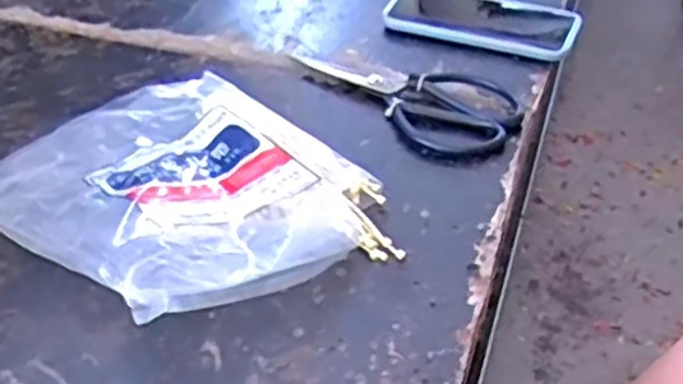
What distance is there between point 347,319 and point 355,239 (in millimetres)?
64

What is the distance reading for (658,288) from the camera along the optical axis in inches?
47.62

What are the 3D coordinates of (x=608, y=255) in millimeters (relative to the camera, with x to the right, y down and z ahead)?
(432, 103, 1263)

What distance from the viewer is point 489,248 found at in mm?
508

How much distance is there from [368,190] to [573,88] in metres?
1.160

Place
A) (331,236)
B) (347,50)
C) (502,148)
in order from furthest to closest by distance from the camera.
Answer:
(347,50), (502,148), (331,236)

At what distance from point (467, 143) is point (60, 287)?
0.963ft

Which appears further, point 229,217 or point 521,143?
point 521,143

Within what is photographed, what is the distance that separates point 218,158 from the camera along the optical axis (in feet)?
1.859

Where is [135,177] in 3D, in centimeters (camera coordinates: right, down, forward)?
(-13.3, -0.9, 53.3)

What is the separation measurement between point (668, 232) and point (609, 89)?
409 mm

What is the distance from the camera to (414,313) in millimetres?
470

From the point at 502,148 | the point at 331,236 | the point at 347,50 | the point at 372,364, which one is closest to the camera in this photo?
the point at 372,364

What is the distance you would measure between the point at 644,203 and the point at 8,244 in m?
1.109

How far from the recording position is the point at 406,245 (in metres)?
0.514

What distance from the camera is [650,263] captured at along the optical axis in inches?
48.99

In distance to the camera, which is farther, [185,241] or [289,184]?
[289,184]

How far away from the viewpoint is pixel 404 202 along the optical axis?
1.811 feet

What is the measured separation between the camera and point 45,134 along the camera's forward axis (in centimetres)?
61.3

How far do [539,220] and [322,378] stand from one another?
0.940m

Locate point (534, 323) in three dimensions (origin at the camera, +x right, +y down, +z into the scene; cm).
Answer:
(28.6, 19.5, 115.9)

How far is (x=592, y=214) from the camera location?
133.6cm
